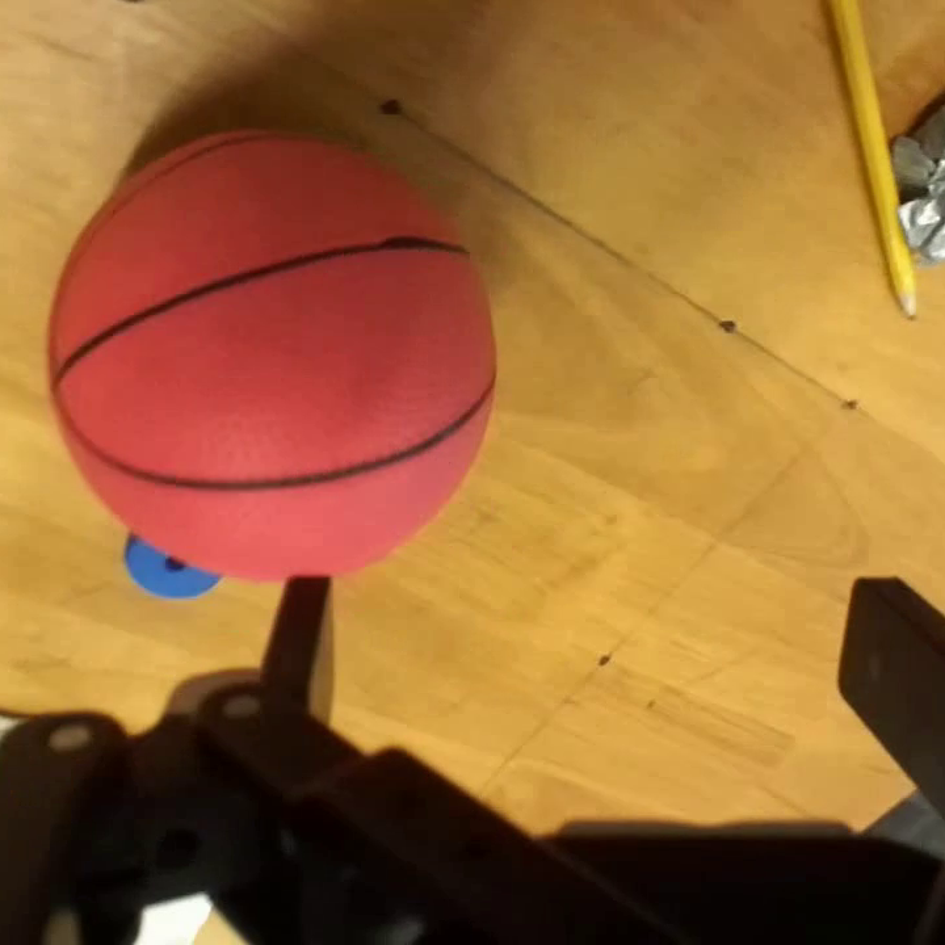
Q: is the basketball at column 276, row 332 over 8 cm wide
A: yes
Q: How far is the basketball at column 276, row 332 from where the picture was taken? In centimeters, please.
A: Approximately 20.7 cm.
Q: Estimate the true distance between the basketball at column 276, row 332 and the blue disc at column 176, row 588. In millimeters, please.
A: The distance is about 192 mm.
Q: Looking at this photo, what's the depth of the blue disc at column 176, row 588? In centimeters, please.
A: 37.2 cm.
